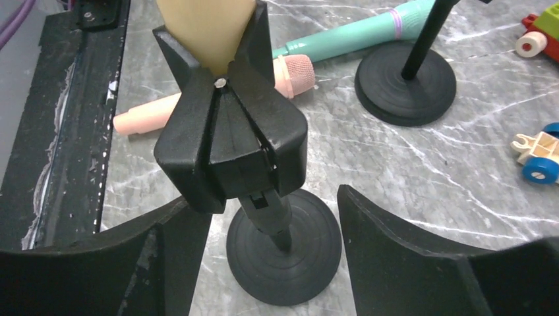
If you want to line up with the pale yellow microphone at x=204, y=29, is it a left or a right move? Left.
What is the remaining forward travel for the fingers to reach the pale yellow microphone at x=204, y=29 in m? 0.011 m.
